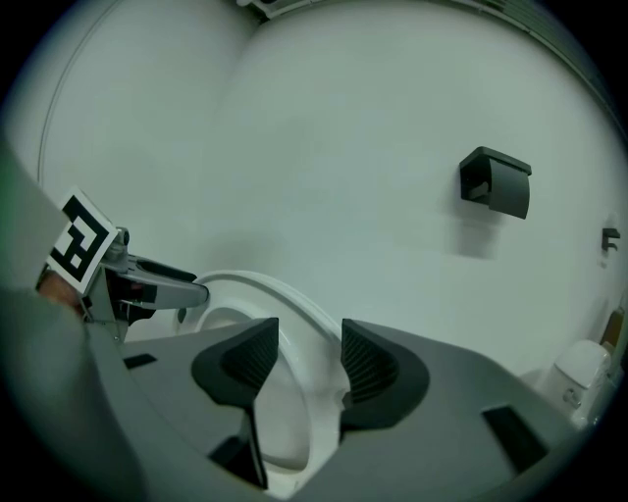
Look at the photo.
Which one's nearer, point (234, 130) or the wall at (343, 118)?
wall at (343, 118)
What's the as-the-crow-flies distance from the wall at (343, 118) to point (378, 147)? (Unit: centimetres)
14.8
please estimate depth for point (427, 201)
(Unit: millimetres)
307
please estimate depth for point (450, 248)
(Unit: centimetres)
29.2
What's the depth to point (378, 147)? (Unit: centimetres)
33.6
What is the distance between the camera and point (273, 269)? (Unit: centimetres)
48.8
